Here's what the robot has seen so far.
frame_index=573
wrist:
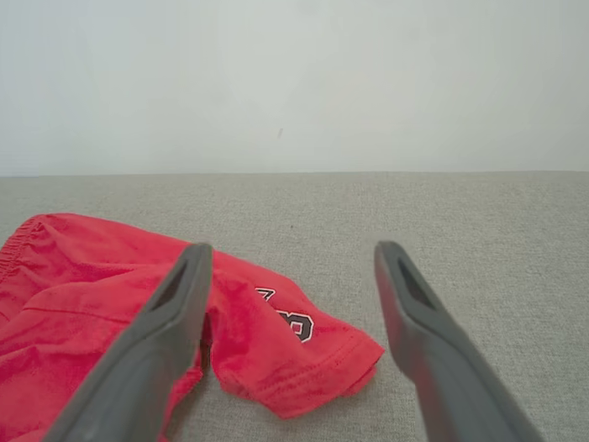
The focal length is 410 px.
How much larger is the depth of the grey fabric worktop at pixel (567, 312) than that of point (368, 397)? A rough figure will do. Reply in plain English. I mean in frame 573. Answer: The range offset of the grey fabric worktop at pixel (567, 312) beyond point (368, 397) is 0.03 meters.
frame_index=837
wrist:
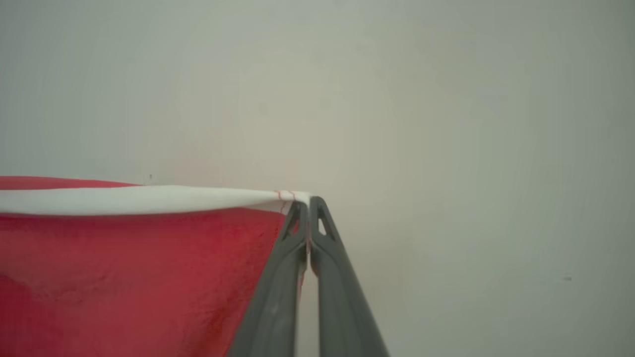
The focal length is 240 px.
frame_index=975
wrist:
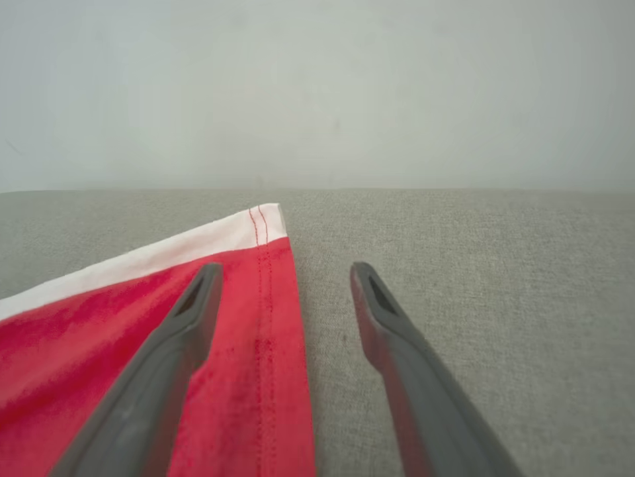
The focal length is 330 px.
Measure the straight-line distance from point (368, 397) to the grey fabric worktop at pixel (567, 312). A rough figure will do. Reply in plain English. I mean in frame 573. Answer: In the real scene, point (368, 397) and the grey fabric worktop at pixel (567, 312) are separated by 0.14 meters, point to point.
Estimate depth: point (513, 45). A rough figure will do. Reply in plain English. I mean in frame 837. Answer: The depth of point (513, 45) is 0.23 meters.
